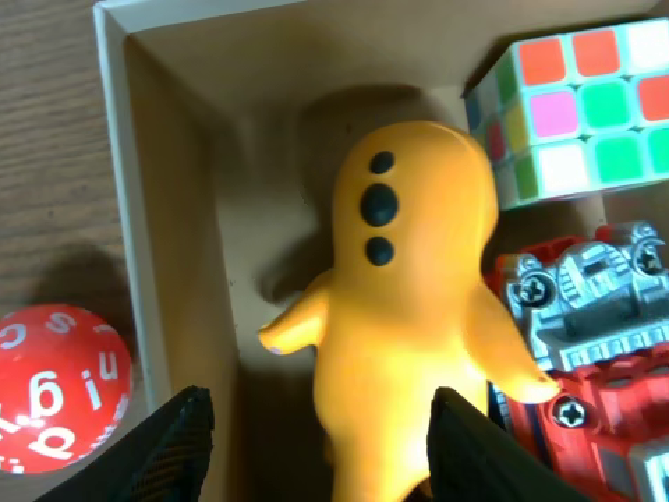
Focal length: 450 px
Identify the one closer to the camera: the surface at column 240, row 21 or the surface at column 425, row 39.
the surface at column 240, row 21
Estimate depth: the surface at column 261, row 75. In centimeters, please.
16.7 cm
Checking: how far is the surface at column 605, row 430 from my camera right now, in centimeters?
14.7 cm
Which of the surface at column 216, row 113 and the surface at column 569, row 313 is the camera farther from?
the surface at column 216, row 113
